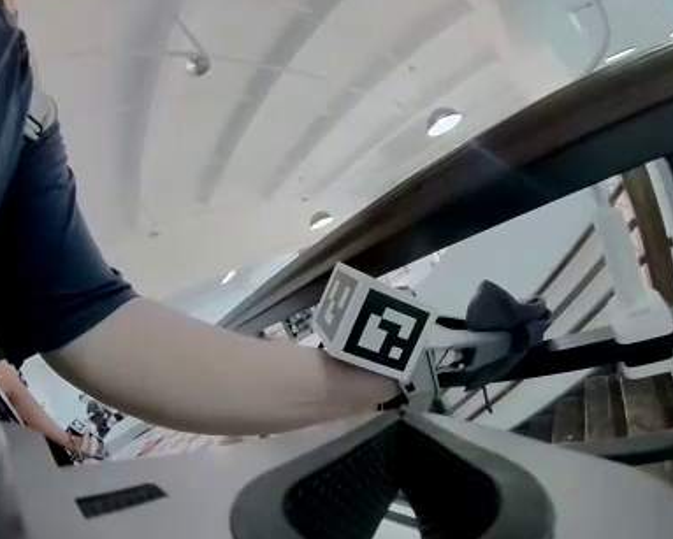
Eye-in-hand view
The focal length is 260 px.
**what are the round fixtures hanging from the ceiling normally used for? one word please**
lighting

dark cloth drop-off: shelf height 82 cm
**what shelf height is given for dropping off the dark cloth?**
the shelf height given is 82 cm.

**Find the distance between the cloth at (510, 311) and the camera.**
I'd say 0.23 meters.

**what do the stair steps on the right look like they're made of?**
brown wood

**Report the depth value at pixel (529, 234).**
Looks like 1.34 meters.

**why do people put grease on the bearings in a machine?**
to cut friction and wear

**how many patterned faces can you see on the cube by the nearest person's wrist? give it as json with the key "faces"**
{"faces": 2}

